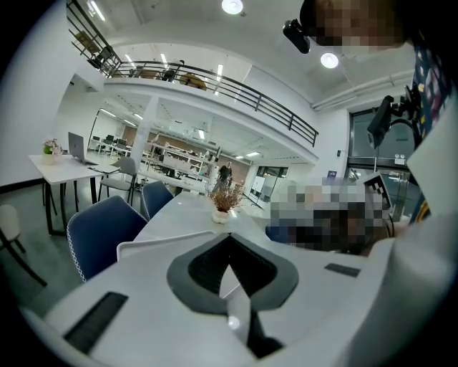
Question: please estimate depth for the plant seen at x=226, y=198
Options: 13.2 cm | 28.2 cm | 129.0 cm | 60.3 cm
Answer: 60.3 cm

Question: The plant seen at x=226, y=198 — how wide is it in reality?
Options: 24.9 cm | 17.7 cm
Answer: 17.7 cm

